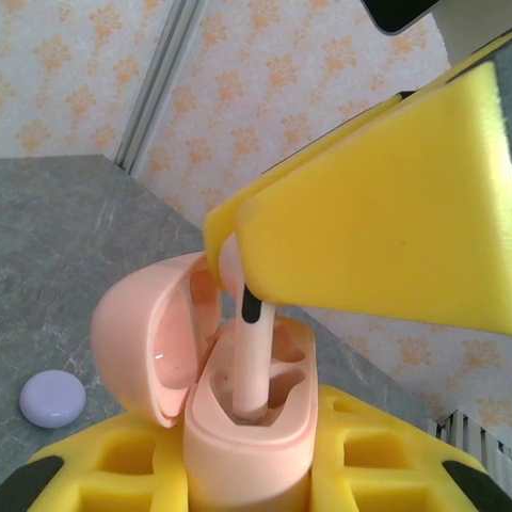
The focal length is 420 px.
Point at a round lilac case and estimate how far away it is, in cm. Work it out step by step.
Pixel: (51, 398)
Endpoints: (52, 370), (52, 429)
Size in pixels = 429 - 370 = 59 px
Real size: about 4.7 cm
Distance from the camera = focal length * real size / size in pixels = 420 * 4.7 / 59 = 33.5 cm
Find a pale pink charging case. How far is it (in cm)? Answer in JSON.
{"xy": [250, 437], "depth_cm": 5.7}
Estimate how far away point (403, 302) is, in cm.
5.6
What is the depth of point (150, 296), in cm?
6.3
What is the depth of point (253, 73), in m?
0.681
